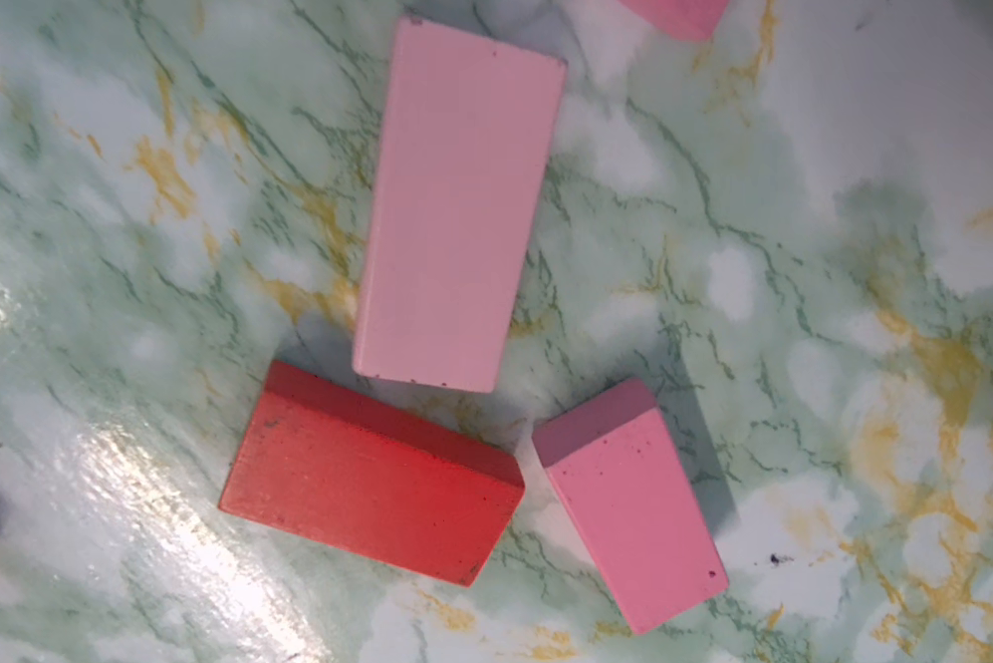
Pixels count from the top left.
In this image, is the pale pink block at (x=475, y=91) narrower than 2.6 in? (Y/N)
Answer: Y
